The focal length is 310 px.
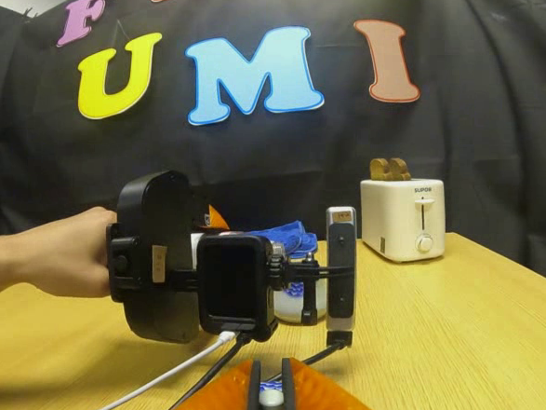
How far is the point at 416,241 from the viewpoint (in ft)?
1.593

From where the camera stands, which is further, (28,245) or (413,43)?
(413,43)

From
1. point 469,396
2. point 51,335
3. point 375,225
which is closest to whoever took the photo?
point 469,396

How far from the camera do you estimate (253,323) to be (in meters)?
0.167

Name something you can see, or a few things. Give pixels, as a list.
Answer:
- small lid knob [272,400]

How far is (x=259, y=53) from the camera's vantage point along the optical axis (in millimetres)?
712

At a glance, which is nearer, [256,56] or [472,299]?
[472,299]

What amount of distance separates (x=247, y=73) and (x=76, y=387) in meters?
0.802

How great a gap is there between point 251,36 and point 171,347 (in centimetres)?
83.7

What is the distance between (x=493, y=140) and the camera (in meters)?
0.626

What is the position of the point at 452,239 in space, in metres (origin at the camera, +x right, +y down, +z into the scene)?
(0.443, 0.084, 0.634)

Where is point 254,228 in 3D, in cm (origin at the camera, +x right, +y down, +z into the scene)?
(-4.8, 7.0, 76.9)

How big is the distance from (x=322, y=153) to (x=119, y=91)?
2.003 ft

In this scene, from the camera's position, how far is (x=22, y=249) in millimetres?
155

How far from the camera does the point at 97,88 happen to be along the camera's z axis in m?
0.729

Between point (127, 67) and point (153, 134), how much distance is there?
0.277 m

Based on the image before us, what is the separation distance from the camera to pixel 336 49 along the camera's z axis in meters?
0.699

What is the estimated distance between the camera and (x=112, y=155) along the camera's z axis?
2.459ft
